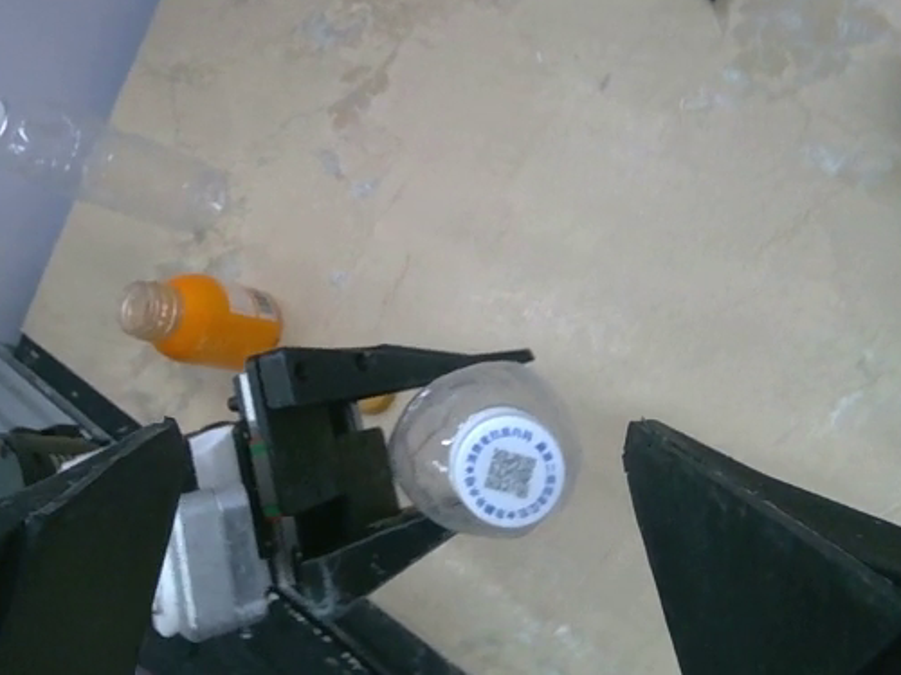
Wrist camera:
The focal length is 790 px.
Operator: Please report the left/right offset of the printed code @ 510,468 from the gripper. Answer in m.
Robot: Right 0.027 m.
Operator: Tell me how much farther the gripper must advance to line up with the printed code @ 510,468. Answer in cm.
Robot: 2.8 cm.
